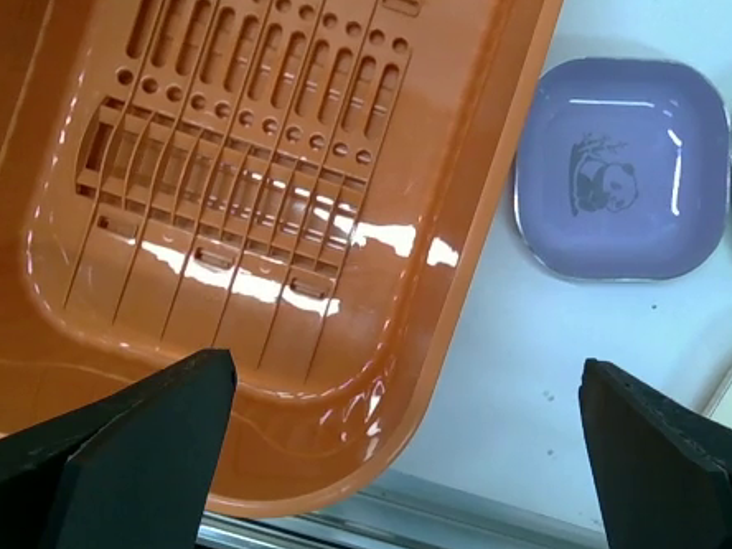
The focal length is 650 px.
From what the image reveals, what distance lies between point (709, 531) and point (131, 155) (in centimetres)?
41.7

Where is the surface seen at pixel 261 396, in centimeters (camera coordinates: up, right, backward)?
(-7.9, -6.7, -42.3)

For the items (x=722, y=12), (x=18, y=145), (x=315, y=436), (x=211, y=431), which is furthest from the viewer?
(x=722, y=12)

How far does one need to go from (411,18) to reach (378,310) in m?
0.191

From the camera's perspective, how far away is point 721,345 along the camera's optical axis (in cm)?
44.3

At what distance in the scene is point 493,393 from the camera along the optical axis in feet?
1.467

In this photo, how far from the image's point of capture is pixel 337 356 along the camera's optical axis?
42.7 centimetres

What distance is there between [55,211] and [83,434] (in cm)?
37.2

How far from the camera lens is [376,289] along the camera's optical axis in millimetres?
427

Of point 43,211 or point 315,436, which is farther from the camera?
point 43,211

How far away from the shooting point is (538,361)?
44.6 cm

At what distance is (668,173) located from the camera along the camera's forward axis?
439 mm

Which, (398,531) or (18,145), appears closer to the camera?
(18,145)

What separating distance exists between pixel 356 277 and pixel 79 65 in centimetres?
21.8

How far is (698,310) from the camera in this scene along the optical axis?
442 mm

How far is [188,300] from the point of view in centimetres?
42.9

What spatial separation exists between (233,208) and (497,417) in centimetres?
22.9

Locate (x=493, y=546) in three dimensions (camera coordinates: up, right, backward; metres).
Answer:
(-0.196, 0.092, -0.453)

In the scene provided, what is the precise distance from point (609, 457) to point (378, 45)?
0.364 meters

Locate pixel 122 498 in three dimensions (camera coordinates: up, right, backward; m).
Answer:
(-0.034, -0.037, -0.101)

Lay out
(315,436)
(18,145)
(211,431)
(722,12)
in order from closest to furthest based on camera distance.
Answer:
(211,431), (315,436), (18,145), (722,12)

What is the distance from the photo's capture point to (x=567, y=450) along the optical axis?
447mm
